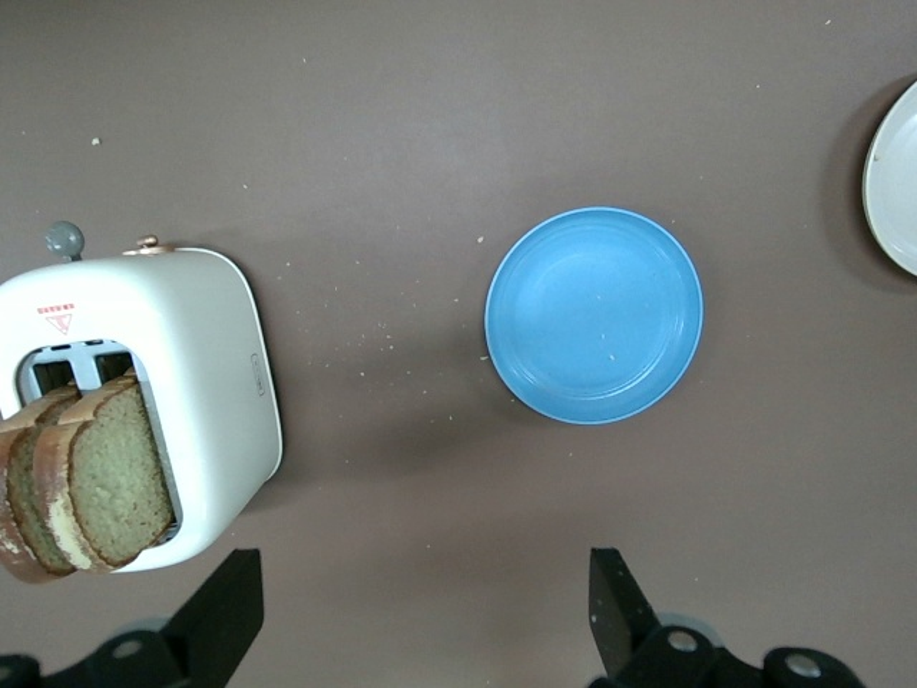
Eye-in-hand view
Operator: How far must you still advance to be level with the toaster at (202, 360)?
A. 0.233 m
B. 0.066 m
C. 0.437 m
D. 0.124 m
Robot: A
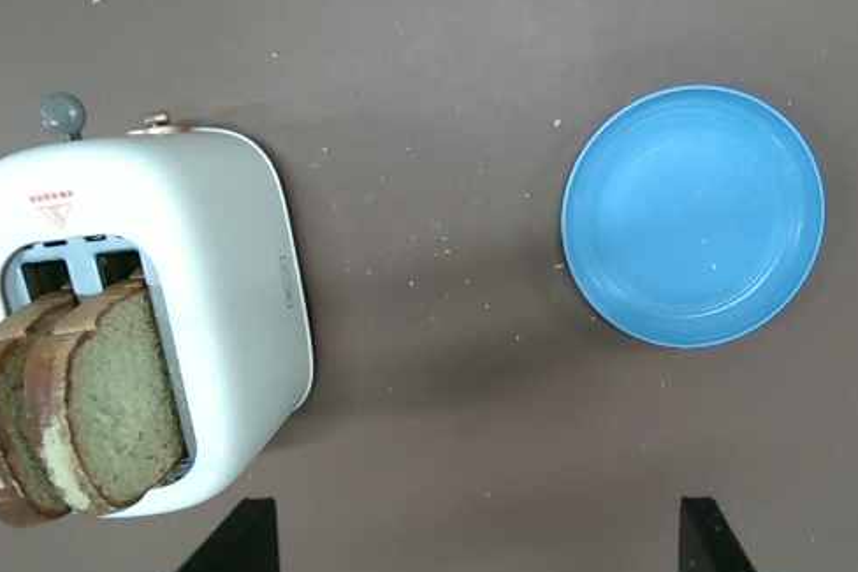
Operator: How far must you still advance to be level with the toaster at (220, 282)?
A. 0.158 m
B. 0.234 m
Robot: B
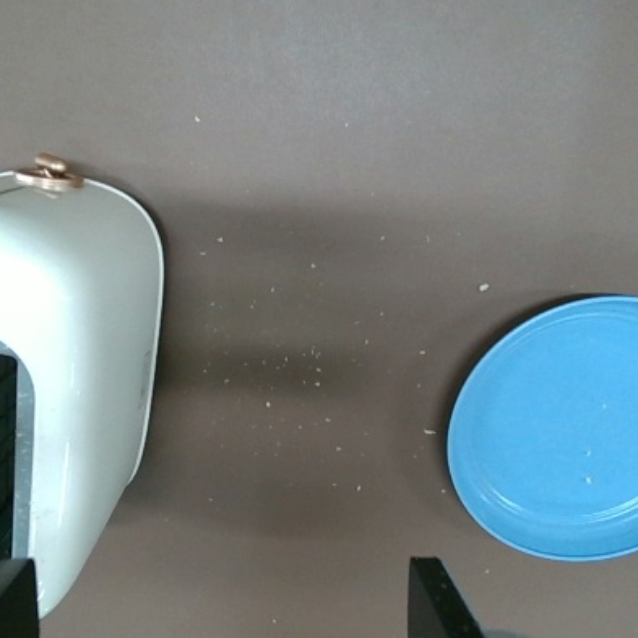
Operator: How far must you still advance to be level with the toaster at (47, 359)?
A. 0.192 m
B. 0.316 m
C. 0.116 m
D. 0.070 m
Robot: C
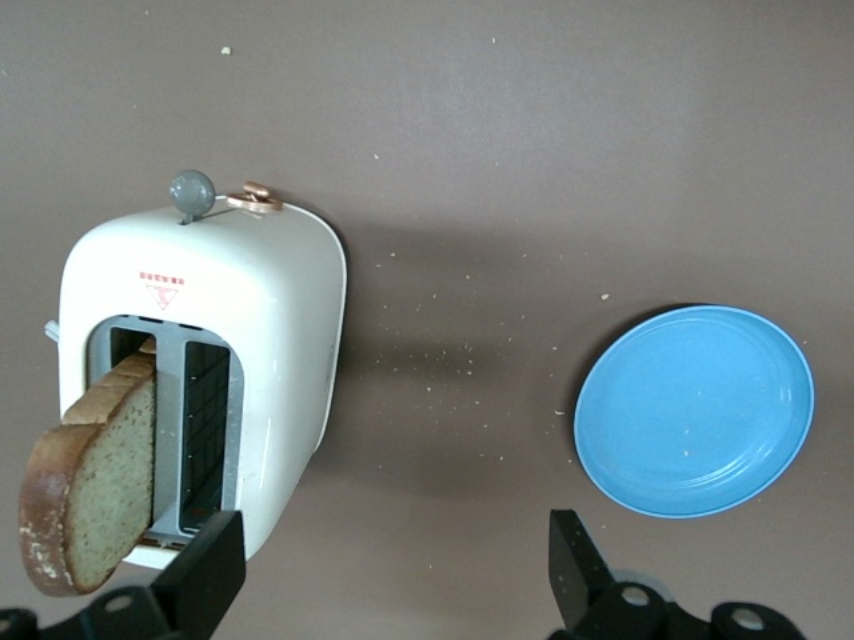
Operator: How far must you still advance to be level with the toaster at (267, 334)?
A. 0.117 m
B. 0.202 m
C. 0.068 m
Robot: A
